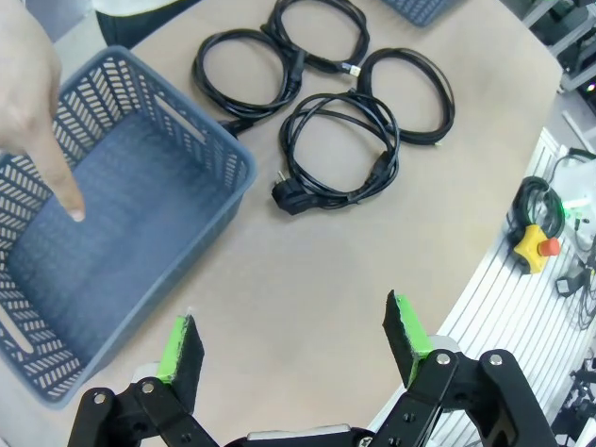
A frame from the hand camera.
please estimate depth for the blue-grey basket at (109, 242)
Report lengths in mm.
Approximately 368 mm.
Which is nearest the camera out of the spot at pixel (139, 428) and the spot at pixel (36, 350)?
Should be the spot at pixel (139, 428).
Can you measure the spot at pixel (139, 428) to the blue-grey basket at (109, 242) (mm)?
Estimated: 333 mm.
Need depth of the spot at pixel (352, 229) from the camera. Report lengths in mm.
The camera is 429 mm from the spot at pixel (352, 229).
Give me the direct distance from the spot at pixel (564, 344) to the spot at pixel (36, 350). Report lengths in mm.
About 1013 mm apart.
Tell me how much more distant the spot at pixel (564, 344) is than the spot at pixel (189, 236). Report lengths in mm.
That's about 236 mm.
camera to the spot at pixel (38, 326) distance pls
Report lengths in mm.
Depth: 303 mm.
